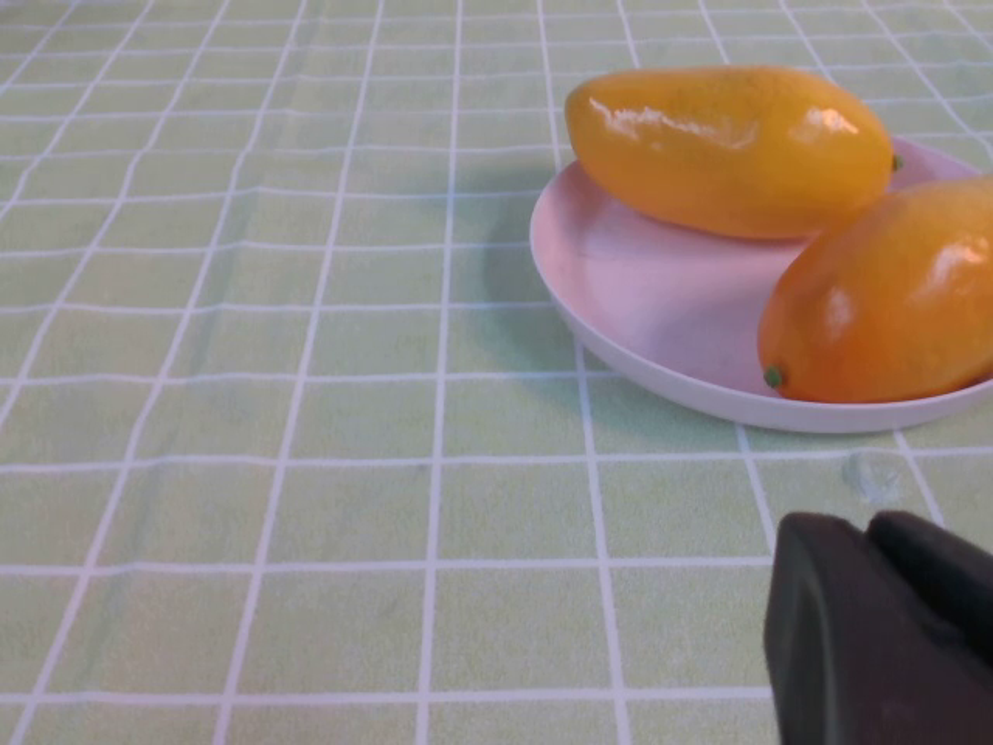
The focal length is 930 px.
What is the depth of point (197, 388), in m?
0.322
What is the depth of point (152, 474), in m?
0.292
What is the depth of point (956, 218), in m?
0.274
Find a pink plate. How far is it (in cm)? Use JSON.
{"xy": [652, 311], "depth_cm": 34.3}
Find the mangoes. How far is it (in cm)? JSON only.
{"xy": [730, 149], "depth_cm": 33.6}
